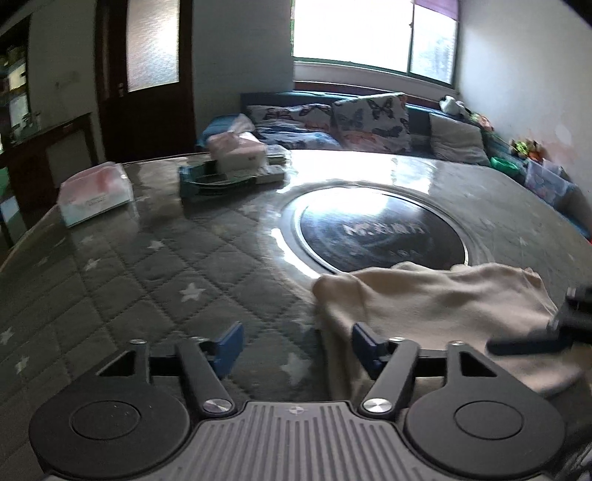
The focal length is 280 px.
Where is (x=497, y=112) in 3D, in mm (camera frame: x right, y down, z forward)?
(2069, -1539, 1971)

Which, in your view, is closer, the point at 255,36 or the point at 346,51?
the point at 255,36

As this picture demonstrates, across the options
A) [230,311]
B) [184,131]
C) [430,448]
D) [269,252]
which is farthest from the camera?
[184,131]

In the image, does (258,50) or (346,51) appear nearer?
(258,50)

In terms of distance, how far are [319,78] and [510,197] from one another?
241.5 centimetres

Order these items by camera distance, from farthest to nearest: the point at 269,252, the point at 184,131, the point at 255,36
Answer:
the point at 184,131
the point at 255,36
the point at 269,252

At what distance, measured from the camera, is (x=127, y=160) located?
2.017 meters

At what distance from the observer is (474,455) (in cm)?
3.5

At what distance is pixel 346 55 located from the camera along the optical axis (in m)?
2.269

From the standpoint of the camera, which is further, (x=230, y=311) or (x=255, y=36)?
(x=255, y=36)

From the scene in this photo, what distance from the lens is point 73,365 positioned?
0.525 feet

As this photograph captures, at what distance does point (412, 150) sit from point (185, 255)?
2.169m

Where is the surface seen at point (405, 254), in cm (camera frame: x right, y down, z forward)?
(12.7, -0.8, 30.7)

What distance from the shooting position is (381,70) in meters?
2.364

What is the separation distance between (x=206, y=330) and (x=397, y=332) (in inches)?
5.80

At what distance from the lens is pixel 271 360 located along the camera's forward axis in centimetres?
19.1

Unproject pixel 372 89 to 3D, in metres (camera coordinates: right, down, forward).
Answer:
(0.705, -1.621, 2.171)

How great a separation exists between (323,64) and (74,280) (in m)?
2.802

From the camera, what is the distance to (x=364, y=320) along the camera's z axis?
0.197 m

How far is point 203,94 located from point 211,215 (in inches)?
76.78

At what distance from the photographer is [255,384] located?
17.4 cm

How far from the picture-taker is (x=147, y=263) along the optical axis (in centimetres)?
26.8

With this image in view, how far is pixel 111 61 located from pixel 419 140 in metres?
2.779
